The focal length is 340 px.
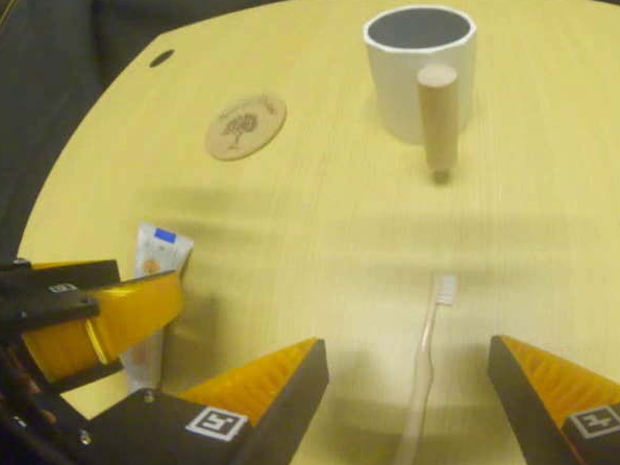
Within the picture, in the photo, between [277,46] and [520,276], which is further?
[277,46]

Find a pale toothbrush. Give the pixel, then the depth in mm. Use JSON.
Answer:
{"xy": [421, 374], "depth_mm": 180}

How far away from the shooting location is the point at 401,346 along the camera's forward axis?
19.3 cm

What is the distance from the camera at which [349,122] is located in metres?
0.28

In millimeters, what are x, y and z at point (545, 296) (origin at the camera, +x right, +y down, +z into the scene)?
(143, 51, 169)

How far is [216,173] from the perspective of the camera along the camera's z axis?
31.2 centimetres

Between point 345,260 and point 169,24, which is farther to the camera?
point 169,24

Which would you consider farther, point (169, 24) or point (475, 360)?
point (169, 24)

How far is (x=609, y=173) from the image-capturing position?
17.7 centimetres

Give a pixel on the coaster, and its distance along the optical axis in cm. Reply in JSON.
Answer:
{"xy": [244, 124], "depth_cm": 32.5}

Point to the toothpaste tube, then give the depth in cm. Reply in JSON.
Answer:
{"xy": [159, 254], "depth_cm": 26.0}

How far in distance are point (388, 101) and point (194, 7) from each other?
746 mm

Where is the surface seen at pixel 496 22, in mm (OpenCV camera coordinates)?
(211, -300, 290)

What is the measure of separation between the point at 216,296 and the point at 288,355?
0.433 feet

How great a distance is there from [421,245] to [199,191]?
0.21 m

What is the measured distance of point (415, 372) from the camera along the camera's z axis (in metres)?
0.18

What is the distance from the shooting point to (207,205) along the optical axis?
0.975 feet

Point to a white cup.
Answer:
(419, 71)

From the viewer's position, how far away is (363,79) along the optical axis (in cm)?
30.7

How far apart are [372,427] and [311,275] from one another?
12.5 cm

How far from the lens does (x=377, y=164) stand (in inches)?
10.03
